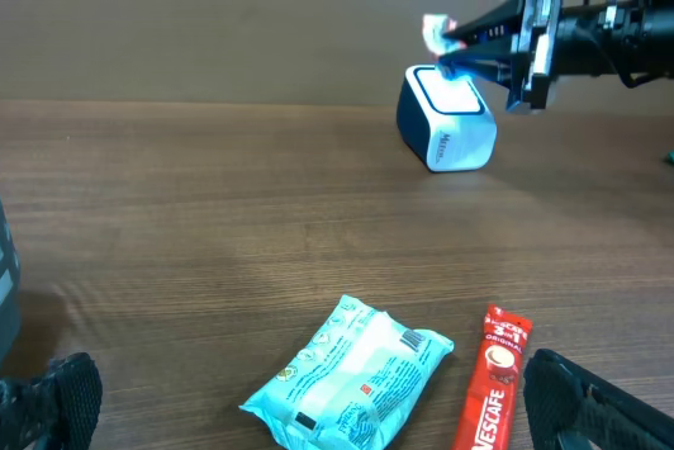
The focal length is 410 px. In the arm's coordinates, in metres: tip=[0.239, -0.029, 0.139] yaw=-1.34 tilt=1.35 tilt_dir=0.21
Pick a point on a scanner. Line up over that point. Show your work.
Scanner: at (451, 121)
Spot straight below the gripper: below the picture
Error right in the picture ~ 0.163 m
Error up in the picture ~ 0.383 m
Picture right, in the arm's axes = (cos(yaw), sin(yaw)) = (cos(-1.34), sin(-1.34)) = (0.229, -0.973)
Picture up, in the arm's axes = (-sin(yaw), cos(yaw)) = (0.973, 0.229)
Move = error right * picture right + error up * picture up = 0.163 * (0.229, -0.973) + 0.383 * (0.973, 0.229) = (0.410, -0.071) m
Goal = tip + move = (0.239, -0.029) + (0.410, -0.071) = (0.649, -0.100) m
Length of the move = sqrt(0.410**2 + (-0.071)**2) = 0.416 m
Lined up before moving (within 0.02 m)? 0.416 >= 0.02, so no
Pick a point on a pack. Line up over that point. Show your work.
Pack: at (438, 29)
Spot straight below the gripper: below the picture
Error right in the picture ~ 0.128 m
Error up in the picture ~ 0.405 m
Picture right, in the arm's axes = (cos(yaw), sin(yaw)) = (cos(-1.34), sin(-1.34)) = (0.229, -0.973)
Picture up, in the arm's axes = (-sin(yaw), cos(yaw)) = (0.973, 0.229)
Move = error right * picture right + error up * picture up = 0.128 * (0.229, -0.973) + 0.405 * (0.973, 0.229) = (0.423, -0.032) m
Goal = tip + move = (0.239, -0.029) + (0.423, -0.032) = (0.662, -0.061) m
Length of the move = sqrt(0.423**2 + (-0.032)**2) = 0.424 m
Lined up before moving (within 0.02 m)? 0.424 >= 0.02, so no
